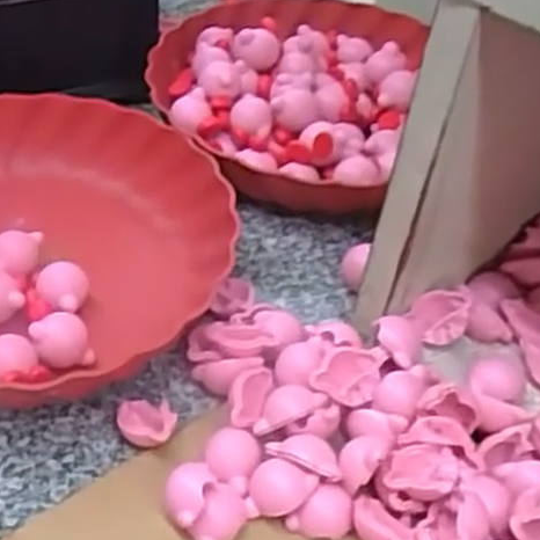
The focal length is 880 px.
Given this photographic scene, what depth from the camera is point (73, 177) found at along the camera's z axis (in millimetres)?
591

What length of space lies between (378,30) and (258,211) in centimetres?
21.7

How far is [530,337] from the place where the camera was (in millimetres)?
492

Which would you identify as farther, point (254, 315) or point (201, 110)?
point (201, 110)

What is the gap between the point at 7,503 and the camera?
41.8 cm

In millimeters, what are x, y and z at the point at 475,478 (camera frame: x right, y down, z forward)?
(92, 93, 423)

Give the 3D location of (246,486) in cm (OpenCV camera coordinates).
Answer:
(-1.2, 10.1, 42.4)

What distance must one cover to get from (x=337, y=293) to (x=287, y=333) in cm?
7.3

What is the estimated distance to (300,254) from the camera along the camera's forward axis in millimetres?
567

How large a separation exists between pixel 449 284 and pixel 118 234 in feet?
0.68

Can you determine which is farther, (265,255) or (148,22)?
(148,22)

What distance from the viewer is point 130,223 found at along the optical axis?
572 mm

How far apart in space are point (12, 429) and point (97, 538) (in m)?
0.08

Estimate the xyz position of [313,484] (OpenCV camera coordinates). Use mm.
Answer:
(19, 97, 416)

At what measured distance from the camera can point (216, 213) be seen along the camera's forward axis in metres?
0.54

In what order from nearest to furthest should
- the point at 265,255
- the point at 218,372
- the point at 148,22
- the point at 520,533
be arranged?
1. the point at 520,533
2. the point at 218,372
3. the point at 265,255
4. the point at 148,22

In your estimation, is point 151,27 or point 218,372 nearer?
point 218,372

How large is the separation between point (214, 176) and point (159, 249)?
59 mm

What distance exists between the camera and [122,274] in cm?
54.2

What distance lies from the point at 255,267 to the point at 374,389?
13.4 centimetres

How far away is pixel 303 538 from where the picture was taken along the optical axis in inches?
16.43

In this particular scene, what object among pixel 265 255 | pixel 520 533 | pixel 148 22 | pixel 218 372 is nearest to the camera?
pixel 520 533

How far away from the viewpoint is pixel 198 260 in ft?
1.76
